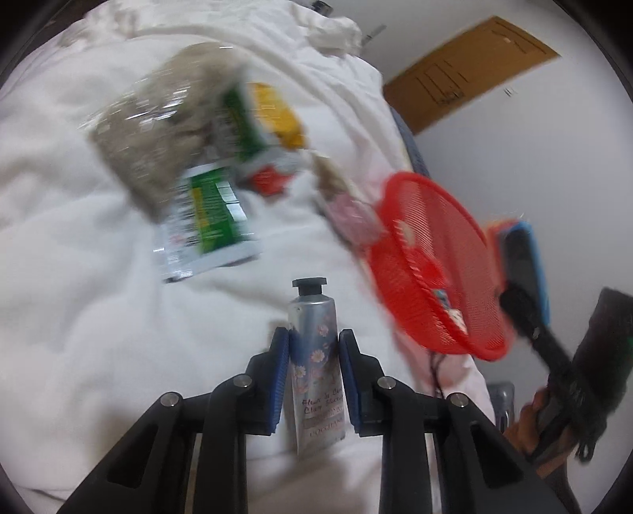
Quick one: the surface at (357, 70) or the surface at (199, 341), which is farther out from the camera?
the surface at (357, 70)
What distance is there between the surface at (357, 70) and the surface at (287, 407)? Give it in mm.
approximately 876 millimeters
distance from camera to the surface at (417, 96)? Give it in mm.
approximately 1616 millimeters
